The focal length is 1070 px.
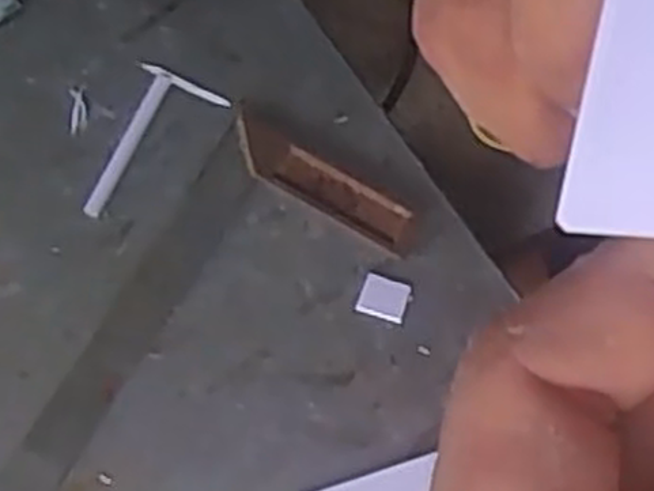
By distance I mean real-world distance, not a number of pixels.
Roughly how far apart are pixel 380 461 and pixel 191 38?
0.809ft

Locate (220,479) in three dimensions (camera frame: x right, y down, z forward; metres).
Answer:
(-0.052, 0.114, 0.526)

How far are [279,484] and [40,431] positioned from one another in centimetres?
12.1

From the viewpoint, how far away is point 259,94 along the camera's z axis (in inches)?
22.46

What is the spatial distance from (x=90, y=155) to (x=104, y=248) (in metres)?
0.050

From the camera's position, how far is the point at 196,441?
53.0 cm

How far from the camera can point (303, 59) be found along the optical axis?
0.577 meters

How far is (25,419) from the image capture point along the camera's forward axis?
1.754 feet

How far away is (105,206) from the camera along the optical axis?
0.559 m

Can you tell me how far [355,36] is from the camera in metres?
1.390

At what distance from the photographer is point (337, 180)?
1.811 ft

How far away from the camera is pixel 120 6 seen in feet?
1.925

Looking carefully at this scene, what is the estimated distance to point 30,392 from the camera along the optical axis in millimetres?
537

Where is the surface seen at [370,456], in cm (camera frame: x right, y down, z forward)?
(2.1, 10.3, 52.5)

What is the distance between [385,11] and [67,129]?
917 millimetres

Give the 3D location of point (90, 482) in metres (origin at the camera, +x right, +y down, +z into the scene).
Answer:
(-0.115, 0.115, 0.526)

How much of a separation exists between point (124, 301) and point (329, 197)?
0.117 meters

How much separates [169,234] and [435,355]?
15.1 centimetres
